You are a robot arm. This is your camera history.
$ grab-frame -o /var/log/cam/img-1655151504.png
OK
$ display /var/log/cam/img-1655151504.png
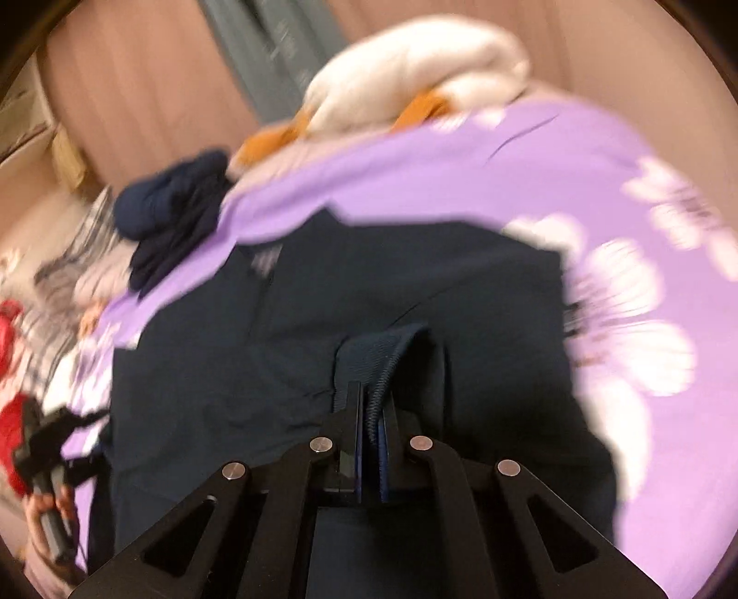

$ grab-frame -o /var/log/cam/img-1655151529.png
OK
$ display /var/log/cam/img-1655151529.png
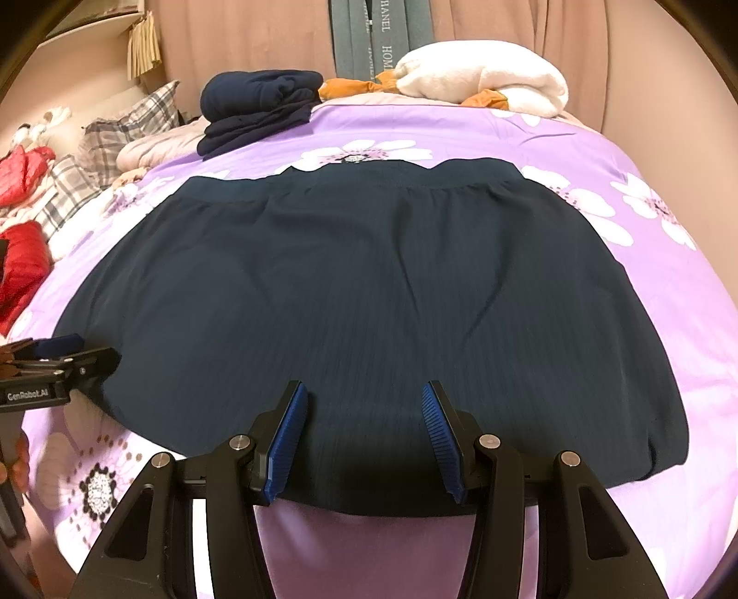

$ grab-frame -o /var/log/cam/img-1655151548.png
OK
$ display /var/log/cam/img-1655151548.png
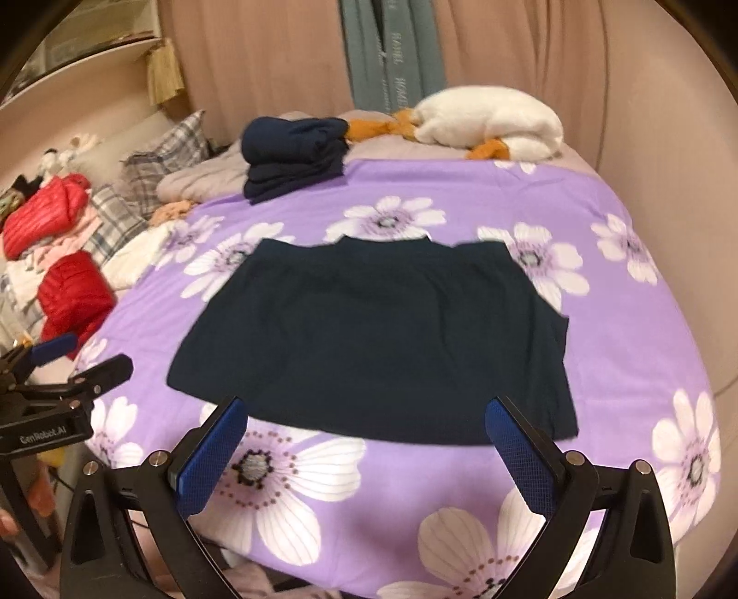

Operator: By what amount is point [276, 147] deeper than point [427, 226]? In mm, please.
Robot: 131 millimeters
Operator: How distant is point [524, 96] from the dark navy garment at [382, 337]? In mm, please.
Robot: 808 millimeters
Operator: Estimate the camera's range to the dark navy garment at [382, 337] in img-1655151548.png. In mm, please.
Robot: 332 millimeters
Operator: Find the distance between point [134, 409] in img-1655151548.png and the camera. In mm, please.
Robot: 314 millimeters
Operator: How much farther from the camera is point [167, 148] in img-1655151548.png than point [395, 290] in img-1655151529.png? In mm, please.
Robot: 734 millimeters
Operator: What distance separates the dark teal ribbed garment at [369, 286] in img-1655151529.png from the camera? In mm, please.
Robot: 160 millimeters
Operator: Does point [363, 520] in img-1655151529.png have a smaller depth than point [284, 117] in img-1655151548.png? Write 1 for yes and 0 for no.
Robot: 1
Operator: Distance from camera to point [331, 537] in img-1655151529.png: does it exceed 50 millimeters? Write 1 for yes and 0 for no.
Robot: 1
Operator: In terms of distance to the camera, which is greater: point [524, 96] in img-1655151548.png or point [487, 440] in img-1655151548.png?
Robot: Point [524, 96] in img-1655151548.png
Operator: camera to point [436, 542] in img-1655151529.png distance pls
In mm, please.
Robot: 90 millimeters
